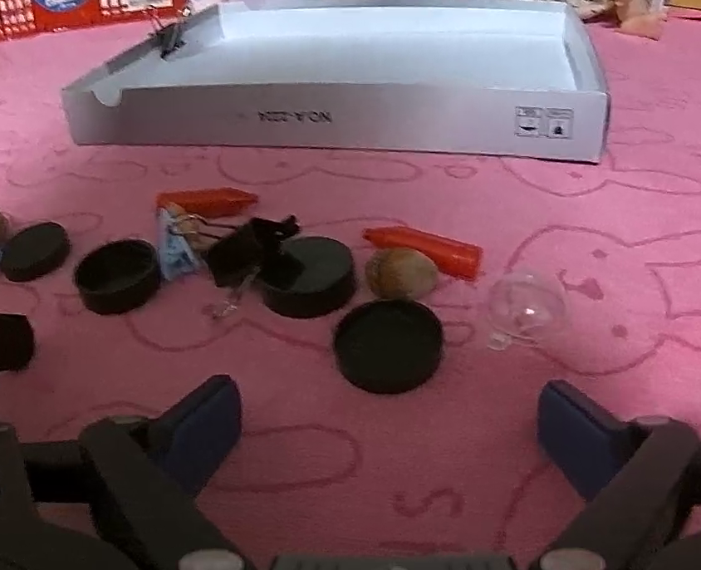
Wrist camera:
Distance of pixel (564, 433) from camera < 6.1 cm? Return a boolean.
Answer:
false
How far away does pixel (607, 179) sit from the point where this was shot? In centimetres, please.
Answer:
27.1 cm
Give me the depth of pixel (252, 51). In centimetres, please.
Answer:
46.3 cm
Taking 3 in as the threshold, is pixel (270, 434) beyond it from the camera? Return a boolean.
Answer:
true
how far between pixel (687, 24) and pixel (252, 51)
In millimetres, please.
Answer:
429 mm
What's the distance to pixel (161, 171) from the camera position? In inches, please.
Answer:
12.1 in
